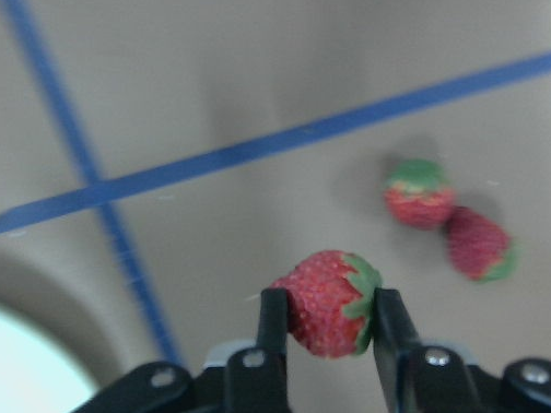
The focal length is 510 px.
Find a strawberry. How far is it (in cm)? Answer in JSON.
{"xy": [331, 286], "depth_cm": 14.7}
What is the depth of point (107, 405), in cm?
9.7
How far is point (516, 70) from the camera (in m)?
0.238
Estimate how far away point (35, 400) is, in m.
0.235
